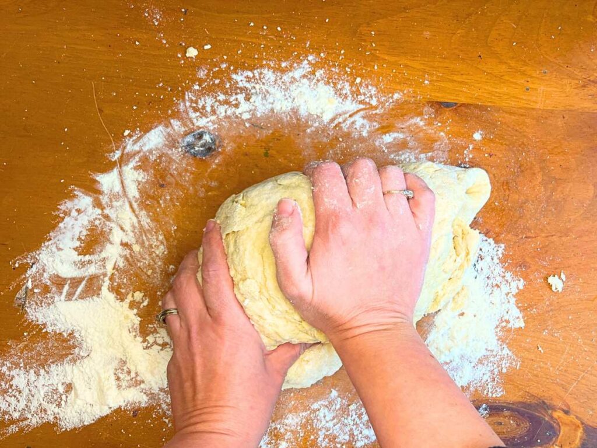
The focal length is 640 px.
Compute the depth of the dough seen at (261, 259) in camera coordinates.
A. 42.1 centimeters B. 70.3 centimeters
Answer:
A
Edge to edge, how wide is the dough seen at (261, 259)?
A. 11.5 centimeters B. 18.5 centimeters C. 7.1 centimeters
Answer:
B
